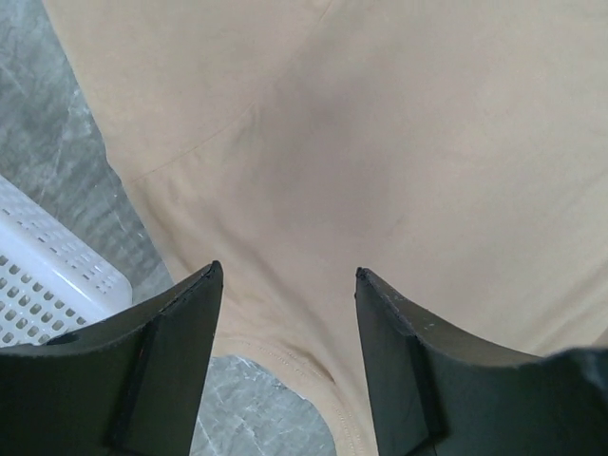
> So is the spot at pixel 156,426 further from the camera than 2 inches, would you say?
Yes.
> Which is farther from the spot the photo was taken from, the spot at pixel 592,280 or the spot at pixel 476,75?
Probably the spot at pixel 592,280.
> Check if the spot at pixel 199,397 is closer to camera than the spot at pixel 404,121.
Yes.
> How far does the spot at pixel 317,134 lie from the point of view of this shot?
About 10.3 inches.
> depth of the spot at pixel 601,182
Its depth is about 11.5 inches.
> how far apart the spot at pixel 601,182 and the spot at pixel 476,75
My estimate is 5.4 inches.
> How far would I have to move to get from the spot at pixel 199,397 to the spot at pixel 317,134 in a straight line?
Straight line: 7.5 inches.
